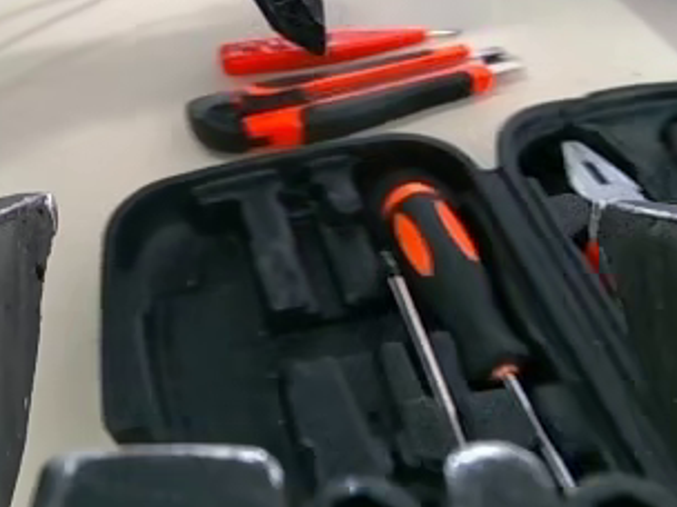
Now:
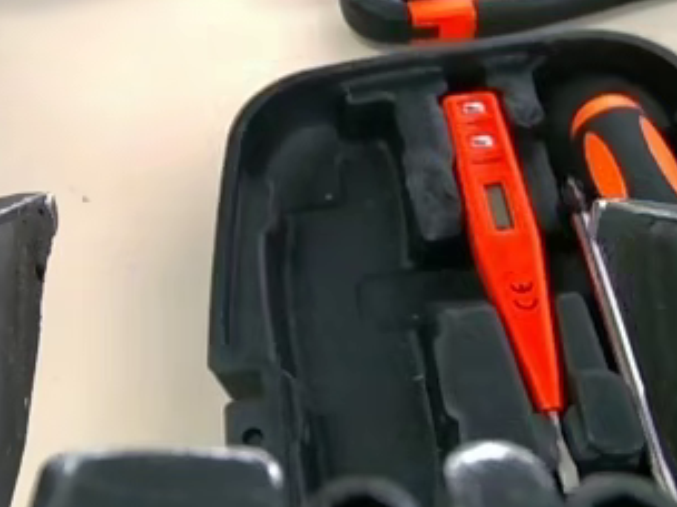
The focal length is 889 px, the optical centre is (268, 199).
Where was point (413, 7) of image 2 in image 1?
[248, 122]
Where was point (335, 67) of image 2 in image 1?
[188, 175]
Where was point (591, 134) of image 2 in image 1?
[399, 215]
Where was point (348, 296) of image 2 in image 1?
[214, 363]
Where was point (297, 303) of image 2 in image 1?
[172, 372]
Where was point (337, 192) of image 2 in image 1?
[197, 278]
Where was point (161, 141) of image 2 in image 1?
hidden
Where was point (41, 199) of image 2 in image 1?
on the gripper
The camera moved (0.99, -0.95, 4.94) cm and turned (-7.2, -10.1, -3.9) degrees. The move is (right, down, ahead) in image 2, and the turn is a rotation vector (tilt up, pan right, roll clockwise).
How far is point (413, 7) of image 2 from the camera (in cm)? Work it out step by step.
Match in image 1: (248, 122)
Lens distortion: small
Without the rotation = (248, 122) rotated by (7.2, 10.1, 3.9) degrees = (416, 10)
Parallax in x = 416 - 413 = 3 px, too small to triangulate
Depth by eye ≈ 31.3 cm
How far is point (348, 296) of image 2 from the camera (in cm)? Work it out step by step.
Match in image 1: (214, 363)
Lens distortion: small
Without the rotation = (214, 363) rotated by (7.2, 10.1, 3.9) degrees = (364, 251)
Parallax in y = 251 - 296 = -45 px
Pixels from centre = 251 - 199 = 52 px
Depth = (focal length × move down - pixels from centre × move ahead) / parallax = (889 × (-0.95) - 52 × 4.94) / (-45) = (-844.55 - 256.88) / (-45) = -1101.43 / (-45) = 24.5 cm
